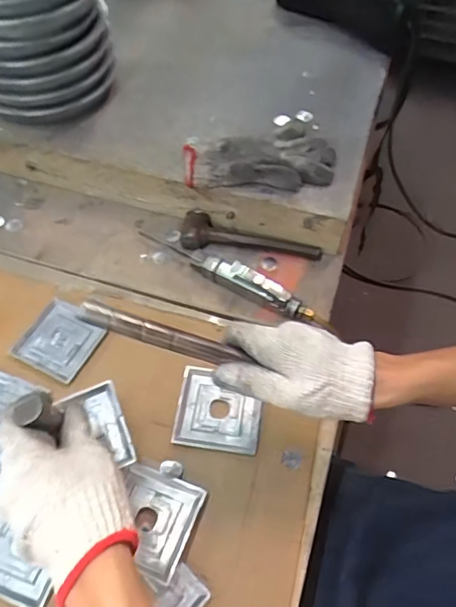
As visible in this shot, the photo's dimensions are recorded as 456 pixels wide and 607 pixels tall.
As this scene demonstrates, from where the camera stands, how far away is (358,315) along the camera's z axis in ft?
4.74

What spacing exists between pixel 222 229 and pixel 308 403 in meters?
0.34

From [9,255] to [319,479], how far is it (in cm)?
49.5

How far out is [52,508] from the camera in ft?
1.11

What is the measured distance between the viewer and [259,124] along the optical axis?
941 millimetres

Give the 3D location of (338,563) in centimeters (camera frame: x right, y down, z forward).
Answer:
(11.1, 26.1, 48.1)

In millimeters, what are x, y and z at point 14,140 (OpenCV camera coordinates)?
(-308, -235, 694)

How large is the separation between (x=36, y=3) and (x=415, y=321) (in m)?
1.27

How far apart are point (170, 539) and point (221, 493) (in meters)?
0.07

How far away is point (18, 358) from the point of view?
56.4 cm

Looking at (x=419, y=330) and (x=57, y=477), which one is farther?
(x=419, y=330)

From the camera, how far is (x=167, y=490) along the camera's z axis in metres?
0.48

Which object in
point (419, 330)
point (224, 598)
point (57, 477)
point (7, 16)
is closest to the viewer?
point (57, 477)

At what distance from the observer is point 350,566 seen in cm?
47.2

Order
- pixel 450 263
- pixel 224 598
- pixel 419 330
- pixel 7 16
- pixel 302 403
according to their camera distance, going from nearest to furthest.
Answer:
1. pixel 302 403
2. pixel 224 598
3. pixel 7 16
4. pixel 450 263
5. pixel 419 330

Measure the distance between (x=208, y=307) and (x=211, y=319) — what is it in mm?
19

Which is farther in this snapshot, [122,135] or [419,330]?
[419,330]

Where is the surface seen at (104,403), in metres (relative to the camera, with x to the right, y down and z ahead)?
(-0.127, 0.103, 0.494)

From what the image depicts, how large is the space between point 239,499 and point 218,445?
5.7cm

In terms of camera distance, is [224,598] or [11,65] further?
[11,65]

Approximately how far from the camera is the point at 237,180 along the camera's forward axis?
614 millimetres

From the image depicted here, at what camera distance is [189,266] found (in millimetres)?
632

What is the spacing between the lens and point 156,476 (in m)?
0.49
